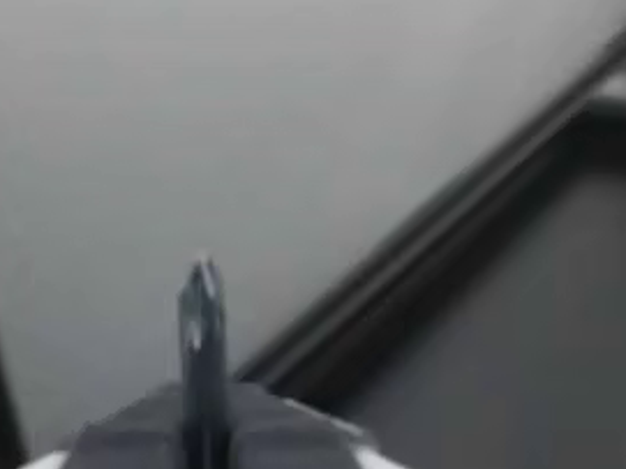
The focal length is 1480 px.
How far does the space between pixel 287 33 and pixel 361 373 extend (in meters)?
0.13

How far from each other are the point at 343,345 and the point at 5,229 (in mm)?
161

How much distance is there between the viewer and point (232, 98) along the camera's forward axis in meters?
0.55

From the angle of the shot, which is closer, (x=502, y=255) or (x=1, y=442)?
(x=1, y=442)

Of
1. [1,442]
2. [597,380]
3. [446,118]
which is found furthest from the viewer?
[446,118]

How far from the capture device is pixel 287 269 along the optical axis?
593 mm

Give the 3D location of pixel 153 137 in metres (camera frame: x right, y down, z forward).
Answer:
(-0.055, -0.034, 0.513)

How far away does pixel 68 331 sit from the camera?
493 mm

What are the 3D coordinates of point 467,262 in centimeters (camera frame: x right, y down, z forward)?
(6.6, 1.2, 64.2)

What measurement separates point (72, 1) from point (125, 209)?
76 mm

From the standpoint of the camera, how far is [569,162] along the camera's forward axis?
2.356 ft

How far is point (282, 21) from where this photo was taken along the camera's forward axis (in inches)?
22.21

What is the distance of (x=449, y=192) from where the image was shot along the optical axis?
26.64 inches

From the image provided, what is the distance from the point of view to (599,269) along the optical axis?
62.1cm

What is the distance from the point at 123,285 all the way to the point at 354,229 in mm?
143

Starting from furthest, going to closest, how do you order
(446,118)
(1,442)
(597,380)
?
(446,118), (597,380), (1,442)

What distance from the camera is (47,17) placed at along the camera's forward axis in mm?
462

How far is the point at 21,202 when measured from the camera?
46.6 centimetres

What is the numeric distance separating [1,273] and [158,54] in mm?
97

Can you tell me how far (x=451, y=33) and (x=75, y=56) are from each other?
0.24m

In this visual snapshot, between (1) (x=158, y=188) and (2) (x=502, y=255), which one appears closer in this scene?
(1) (x=158, y=188)

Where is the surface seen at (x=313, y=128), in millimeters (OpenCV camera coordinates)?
(0, -42, 593)
